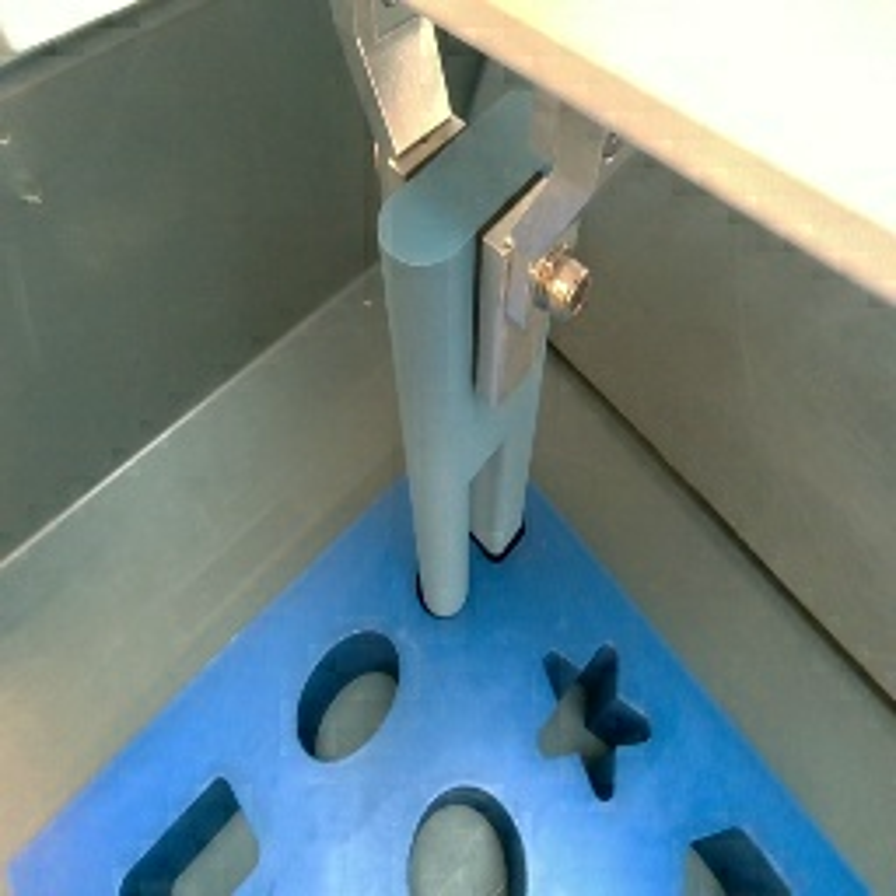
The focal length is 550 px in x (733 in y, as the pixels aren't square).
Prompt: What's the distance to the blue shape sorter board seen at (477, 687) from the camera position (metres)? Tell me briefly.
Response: 0.227 m or so.

